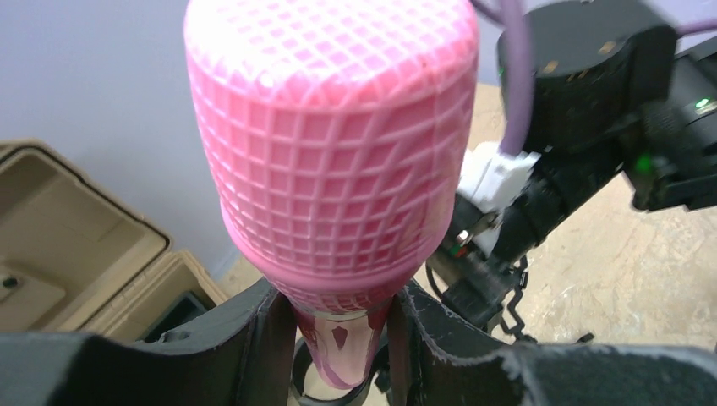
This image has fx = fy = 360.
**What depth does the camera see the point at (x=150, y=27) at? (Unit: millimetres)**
Maybe 485 millimetres.

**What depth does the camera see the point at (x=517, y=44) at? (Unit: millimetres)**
Maybe 110 millimetres.

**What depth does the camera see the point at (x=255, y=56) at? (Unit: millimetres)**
Maybe 48 millimetres.

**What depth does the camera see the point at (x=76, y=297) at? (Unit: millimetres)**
Maybe 506 millimetres.

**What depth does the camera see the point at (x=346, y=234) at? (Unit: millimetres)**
Maybe 65 millimetres.

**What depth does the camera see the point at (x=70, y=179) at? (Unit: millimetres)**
Maybe 416 millimetres.

